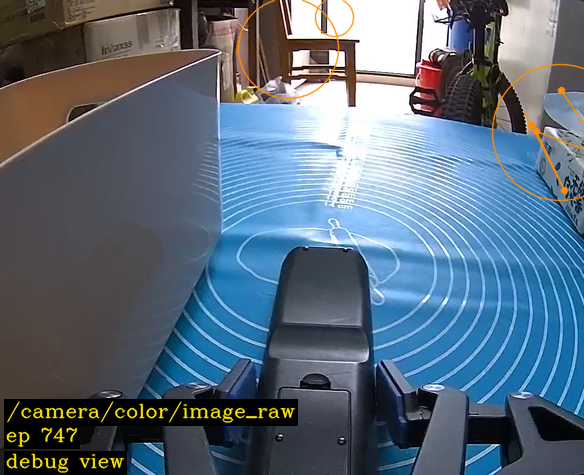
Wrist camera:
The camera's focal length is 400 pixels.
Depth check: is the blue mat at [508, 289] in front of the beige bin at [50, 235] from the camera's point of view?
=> no
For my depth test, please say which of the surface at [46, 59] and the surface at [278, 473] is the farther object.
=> the surface at [46, 59]
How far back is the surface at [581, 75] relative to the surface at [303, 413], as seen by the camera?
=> 90.3cm
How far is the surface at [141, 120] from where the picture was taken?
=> 12.5cm
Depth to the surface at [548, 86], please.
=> 109.2cm
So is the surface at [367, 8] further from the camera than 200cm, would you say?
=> yes
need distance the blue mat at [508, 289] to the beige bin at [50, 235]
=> 22.5cm
